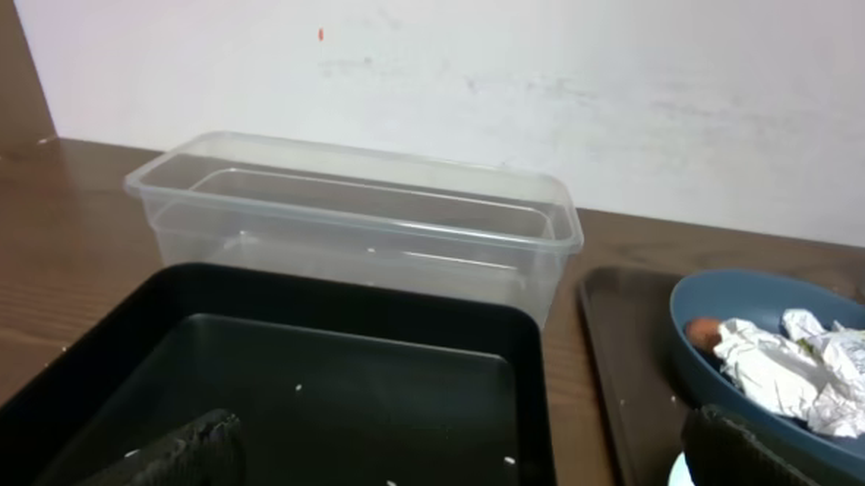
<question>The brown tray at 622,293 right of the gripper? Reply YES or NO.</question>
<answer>YES</answer>
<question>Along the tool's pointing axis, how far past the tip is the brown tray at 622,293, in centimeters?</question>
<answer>~32.9 centimeters</answer>
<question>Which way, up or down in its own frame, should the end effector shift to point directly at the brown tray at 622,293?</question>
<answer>down</answer>
